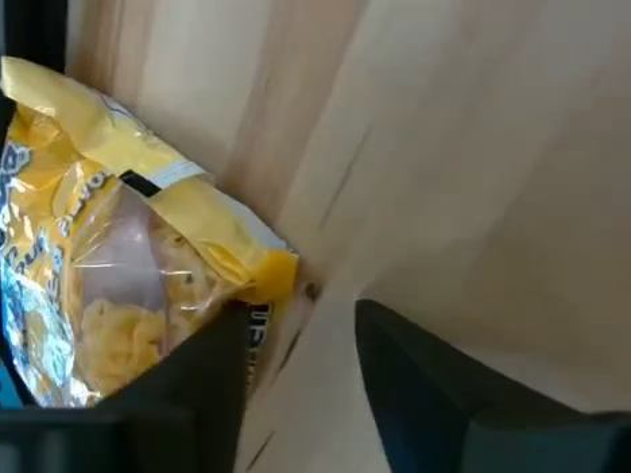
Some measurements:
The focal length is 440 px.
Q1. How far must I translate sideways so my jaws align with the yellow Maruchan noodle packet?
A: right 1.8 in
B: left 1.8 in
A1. B

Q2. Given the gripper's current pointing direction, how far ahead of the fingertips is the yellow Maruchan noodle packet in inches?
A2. 0.3 in.

